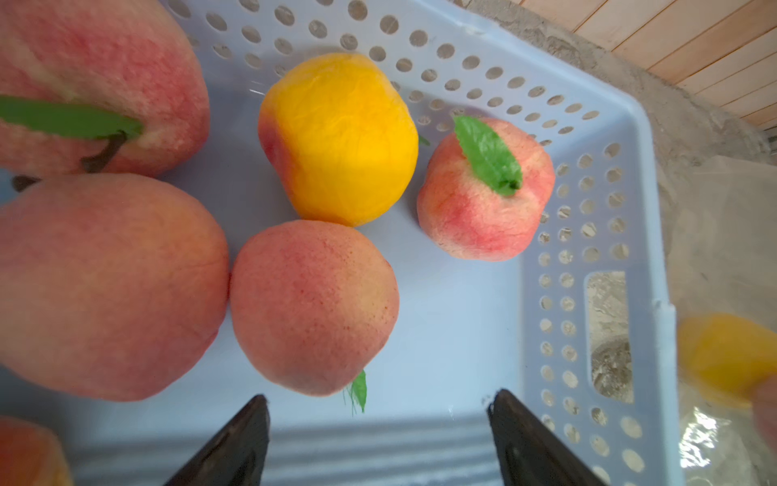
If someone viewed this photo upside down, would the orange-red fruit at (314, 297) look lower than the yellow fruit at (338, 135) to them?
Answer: no
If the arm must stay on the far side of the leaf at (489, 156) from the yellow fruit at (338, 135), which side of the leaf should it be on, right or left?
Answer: right
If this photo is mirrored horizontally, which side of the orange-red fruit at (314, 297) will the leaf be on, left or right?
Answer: left
